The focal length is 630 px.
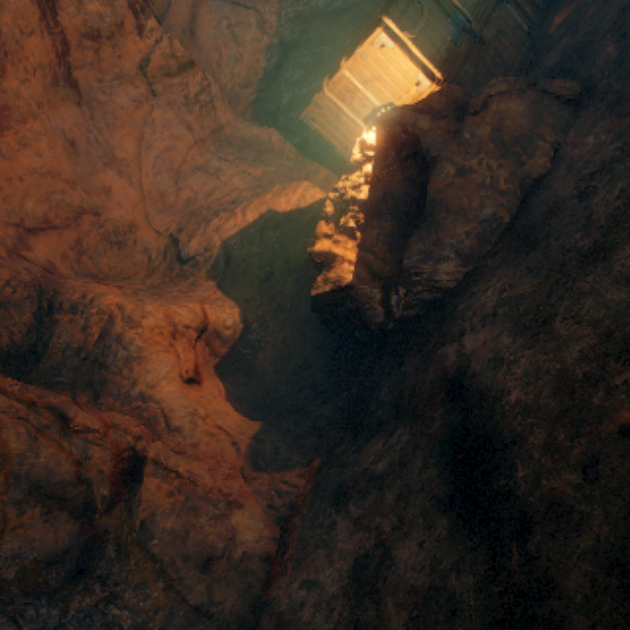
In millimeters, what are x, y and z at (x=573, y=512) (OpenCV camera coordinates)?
(1329, 1017, 2990)

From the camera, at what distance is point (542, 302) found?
4478mm

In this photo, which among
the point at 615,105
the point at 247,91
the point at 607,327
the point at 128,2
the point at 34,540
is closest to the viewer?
the point at 607,327

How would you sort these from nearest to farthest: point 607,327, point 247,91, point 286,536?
point 607,327 < point 286,536 < point 247,91

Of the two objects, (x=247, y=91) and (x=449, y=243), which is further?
(x=247, y=91)

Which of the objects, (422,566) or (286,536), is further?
(286,536)

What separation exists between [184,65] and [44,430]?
582 centimetres

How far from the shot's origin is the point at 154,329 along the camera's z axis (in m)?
6.68

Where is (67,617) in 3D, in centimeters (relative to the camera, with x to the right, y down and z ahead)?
(-205, 255, 526)

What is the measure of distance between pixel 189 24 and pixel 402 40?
144 inches

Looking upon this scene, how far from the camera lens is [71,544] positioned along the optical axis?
4908 millimetres

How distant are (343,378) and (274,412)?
2.79ft

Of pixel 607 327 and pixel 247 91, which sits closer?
pixel 607 327

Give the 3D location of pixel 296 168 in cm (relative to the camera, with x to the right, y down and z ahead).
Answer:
(-22, -220, 1034)

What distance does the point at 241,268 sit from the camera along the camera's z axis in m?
8.57

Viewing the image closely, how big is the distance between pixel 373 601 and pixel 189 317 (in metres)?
4.04

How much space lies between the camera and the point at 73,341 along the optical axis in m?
6.38

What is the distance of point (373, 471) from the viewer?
5.00 meters

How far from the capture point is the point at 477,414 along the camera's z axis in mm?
4310

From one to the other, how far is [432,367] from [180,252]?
4.56 metres

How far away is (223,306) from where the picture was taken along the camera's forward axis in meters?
7.88

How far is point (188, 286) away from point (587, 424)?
5973 millimetres

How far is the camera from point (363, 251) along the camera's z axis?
21.7 ft
